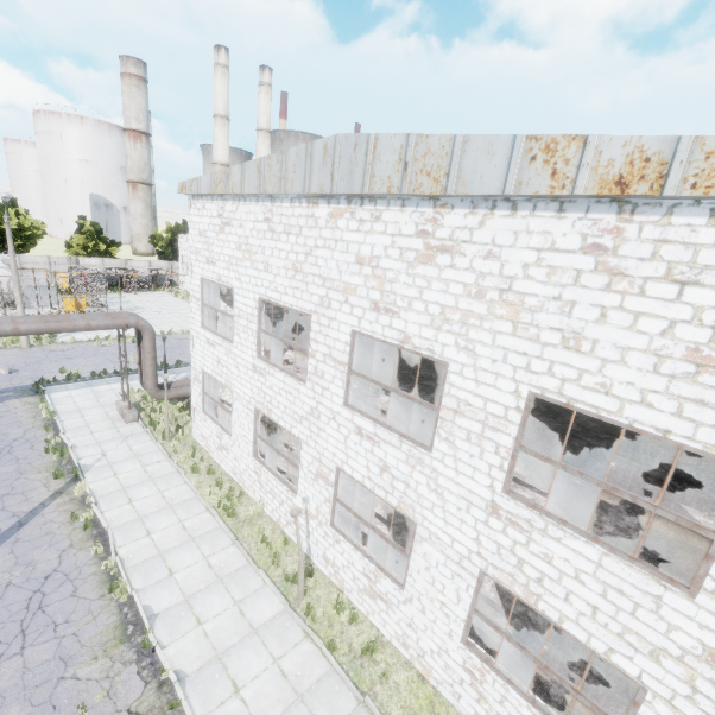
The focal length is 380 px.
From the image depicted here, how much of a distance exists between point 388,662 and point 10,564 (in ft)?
36.4

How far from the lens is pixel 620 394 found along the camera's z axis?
5695 millimetres

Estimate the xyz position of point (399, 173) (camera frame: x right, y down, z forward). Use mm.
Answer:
(836, -3659, 7617)

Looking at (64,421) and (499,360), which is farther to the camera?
(64,421)

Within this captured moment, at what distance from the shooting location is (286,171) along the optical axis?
10.1m

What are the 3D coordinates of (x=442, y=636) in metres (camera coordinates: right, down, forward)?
(1.96, 6.46, 8.77)

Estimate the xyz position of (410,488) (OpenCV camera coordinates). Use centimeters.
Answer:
(123, 307, 889)

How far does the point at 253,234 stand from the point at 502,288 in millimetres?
8540

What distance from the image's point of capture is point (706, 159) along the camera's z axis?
4.54m

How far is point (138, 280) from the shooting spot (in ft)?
166

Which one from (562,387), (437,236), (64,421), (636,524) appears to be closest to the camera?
(562,387)

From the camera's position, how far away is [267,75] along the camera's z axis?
5748cm

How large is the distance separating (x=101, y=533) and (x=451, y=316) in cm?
1307

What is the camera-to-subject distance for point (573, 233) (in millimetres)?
5871

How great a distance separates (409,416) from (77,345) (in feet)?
93.4

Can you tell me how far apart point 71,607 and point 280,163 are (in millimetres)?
13058

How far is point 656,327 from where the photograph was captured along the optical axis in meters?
5.30

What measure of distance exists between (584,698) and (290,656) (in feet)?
21.3

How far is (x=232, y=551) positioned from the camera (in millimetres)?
12255

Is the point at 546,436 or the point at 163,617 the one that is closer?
the point at 163,617

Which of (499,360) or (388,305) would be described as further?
(388,305)

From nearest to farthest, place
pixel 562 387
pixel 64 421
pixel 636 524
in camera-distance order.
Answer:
pixel 562 387 < pixel 636 524 < pixel 64 421

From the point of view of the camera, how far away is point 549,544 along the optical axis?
674cm
